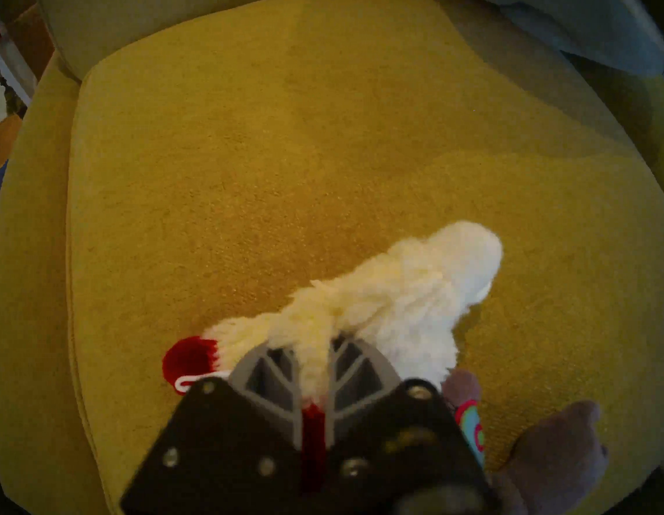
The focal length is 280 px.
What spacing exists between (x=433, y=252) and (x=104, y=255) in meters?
0.20

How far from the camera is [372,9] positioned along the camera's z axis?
0.24 metres

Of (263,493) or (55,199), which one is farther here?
(55,199)

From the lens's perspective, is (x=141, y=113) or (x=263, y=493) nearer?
(x=263, y=493)

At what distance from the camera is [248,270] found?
15.2 centimetres

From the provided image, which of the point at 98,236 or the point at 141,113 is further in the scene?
the point at 141,113

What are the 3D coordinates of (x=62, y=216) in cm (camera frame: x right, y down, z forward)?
(-22.8, -3.5, 19.7)

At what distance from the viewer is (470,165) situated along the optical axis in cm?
17.9

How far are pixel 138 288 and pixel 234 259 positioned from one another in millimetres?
61

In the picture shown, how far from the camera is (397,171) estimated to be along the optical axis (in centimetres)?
17.5

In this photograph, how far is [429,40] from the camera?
0.23m

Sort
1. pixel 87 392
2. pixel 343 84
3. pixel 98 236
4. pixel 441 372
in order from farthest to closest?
pixel 343 84 → pixel 98 236 → pixel 87 392 → pixel 441 372

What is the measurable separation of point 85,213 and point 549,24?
0.45m

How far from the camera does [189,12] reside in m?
0.28

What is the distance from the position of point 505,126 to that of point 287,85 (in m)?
0.16

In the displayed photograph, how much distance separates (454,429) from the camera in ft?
0.22

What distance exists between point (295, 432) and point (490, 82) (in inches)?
10.85

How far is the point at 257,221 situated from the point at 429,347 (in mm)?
112

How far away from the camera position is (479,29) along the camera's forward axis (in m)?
0.24

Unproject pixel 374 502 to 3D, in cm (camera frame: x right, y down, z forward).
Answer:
(0.8, 4.5, 4.7)

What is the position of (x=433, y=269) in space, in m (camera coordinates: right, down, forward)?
(0.041, 0.005, 0.112)

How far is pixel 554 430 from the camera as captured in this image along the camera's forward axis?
0.10 metres

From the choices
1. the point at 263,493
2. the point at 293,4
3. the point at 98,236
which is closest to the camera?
the point at 263,493
